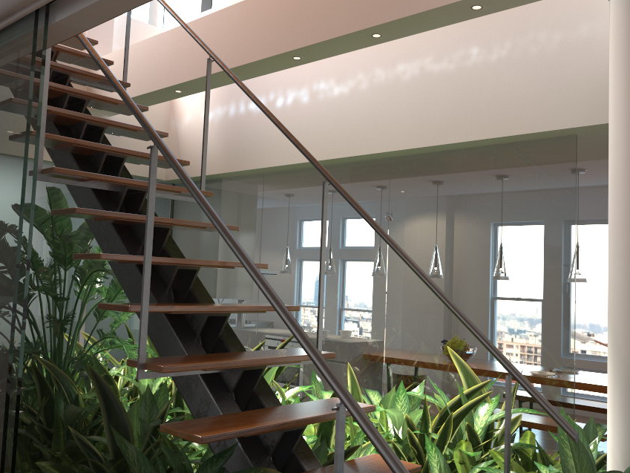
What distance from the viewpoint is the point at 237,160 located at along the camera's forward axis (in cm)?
503

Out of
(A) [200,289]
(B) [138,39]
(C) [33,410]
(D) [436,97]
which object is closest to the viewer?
(A) [200,289]

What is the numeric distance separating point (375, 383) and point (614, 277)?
2115 millimetres

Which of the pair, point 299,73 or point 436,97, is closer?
point 436,97

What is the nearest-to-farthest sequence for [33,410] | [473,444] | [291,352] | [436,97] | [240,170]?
[291,352]
[473,444]
[33,410]
[436,97]
[240,170]

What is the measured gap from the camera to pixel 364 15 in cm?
325

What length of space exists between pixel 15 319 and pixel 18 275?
16 centimetres

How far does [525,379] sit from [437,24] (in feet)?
6.13

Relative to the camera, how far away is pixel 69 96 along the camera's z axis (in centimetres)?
324

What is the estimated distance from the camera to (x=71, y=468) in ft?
9.02

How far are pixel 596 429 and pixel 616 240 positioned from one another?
3.52 ft

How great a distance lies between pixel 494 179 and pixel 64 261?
2493mm

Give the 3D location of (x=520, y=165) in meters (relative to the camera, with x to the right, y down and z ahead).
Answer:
(1.13, -0.39, 3.60)

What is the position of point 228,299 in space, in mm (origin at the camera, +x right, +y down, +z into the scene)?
(-685, 498, 5209)

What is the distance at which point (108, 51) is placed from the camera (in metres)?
5.37

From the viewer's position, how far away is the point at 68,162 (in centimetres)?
299

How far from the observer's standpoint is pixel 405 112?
13.1ft

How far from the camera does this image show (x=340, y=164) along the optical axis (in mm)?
4509

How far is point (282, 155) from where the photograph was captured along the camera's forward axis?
4.70 m

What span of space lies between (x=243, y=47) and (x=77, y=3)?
1866mm

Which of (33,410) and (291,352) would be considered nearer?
(291,352)

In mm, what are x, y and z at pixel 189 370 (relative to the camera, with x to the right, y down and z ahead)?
(-380, 405, 2006)

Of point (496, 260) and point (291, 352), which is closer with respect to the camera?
point (291, 352)
